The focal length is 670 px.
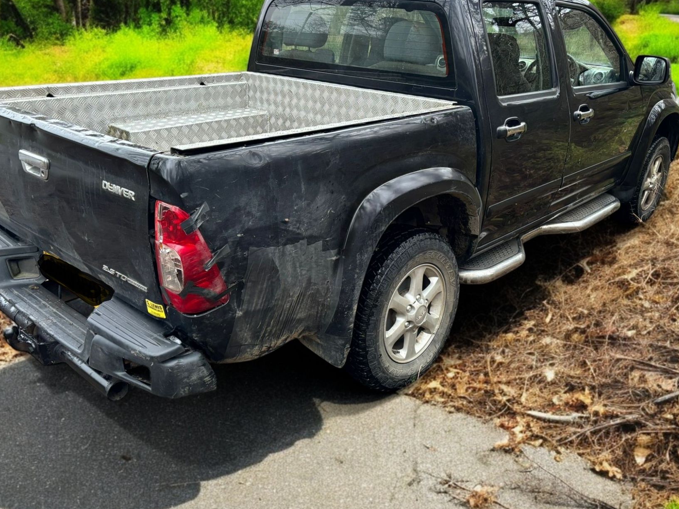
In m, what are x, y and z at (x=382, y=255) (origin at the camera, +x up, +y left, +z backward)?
(0.00, -0.21, -3.36)

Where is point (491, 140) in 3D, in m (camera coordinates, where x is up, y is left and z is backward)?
(0.64, -0.85, -3.71)

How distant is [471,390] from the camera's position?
3701 mm

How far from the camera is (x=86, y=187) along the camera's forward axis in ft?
9.01

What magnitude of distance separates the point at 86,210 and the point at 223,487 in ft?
4.42

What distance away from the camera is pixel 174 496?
296cm

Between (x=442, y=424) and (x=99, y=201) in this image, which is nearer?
(x=99, y=201)

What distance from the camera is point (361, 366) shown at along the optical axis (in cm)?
340

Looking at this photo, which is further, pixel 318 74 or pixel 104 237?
pixel 318 74

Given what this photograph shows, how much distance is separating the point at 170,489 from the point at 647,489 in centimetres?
211

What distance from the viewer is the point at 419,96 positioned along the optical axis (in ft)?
12.5

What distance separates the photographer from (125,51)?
13.8 m

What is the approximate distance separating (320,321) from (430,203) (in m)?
1.04

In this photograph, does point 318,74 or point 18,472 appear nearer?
point 18,472

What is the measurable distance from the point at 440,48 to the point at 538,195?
122cm

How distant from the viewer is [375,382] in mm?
3508

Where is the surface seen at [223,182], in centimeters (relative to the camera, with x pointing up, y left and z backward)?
(27, 43, -252)

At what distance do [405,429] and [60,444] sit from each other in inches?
66.5

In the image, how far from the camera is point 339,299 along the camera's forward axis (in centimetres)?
309

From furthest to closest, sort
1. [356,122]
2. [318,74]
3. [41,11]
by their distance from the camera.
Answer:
[41,11]
[318,74]
[356,122]

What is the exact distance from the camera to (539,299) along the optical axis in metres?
4.63

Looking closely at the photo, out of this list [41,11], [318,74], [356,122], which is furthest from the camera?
[41,11]

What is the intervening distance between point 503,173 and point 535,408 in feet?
4.42
